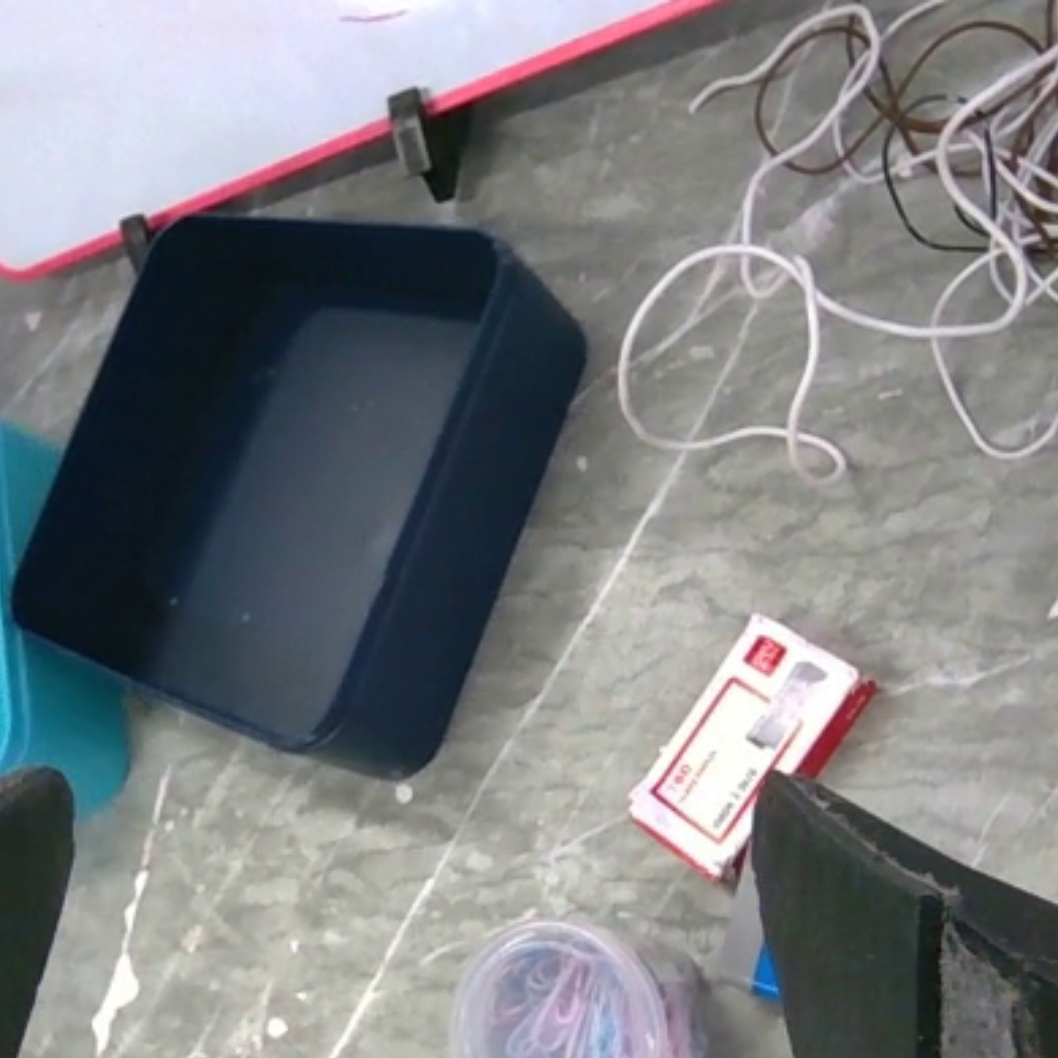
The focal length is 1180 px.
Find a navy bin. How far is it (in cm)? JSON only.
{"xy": [269, 549], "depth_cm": 48.0}
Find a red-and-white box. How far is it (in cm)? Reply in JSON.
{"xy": [782, 703], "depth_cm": 33.6}
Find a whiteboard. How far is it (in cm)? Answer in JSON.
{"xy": [109, 107], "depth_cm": 52.1}
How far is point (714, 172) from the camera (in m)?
0.415
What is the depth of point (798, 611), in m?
0.357
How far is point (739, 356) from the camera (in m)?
0.391
